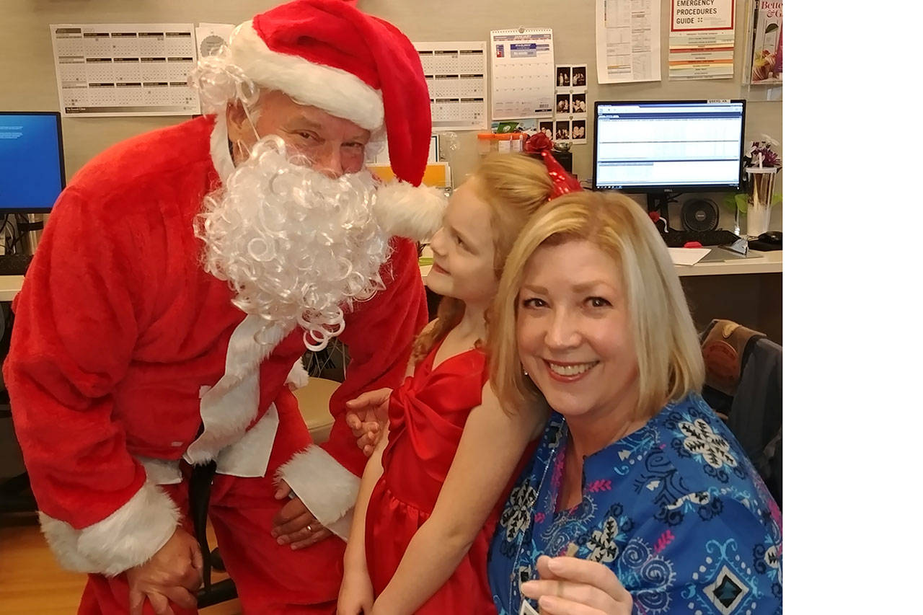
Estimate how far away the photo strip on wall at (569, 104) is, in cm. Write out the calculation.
Edge pixels: (572, 64), (568, 143)
True size ~ 30.6 cm
Size in pixels = sqrt((572 - 568)**2 + (143 - 64)**2) = 79 px
Focal length ~ 760 px
Distance = focal length * true size / size in pixels = 760 * 30.6 / 79 = 294.4 cm
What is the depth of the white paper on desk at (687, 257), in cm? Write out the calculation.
Edge pixels: (668, 250), (711, 251)
True size ~ 14.6 cm
Size in pixels = sqrt((711 - 668)**2 + (251 - 250)**2) = 43 px
Distance = focal length * true size / size in pixels = 760 * 14.6 / 43 = 258.0 cm
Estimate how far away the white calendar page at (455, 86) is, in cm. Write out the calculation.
Edge pixels: (451, 41), (451, 130)
True size ~ 33.3 cm
Size in pixels = 130 - 41 = 89 px
Distance = focal length * true size / size in pixels = 760 * 33.3 / 89 = 284.4 cm
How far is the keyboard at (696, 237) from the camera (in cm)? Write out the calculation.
Edge pixels: (663, 238), (739, 237)
True size ~ 28.6 cm
Size in pixels = sqrt((739 - 663)**2 + (238 - 237)**2) = 76 px
Distance = focal length * true size / size in pixels = 760 * 28.6 / 76 = 286.0 cm
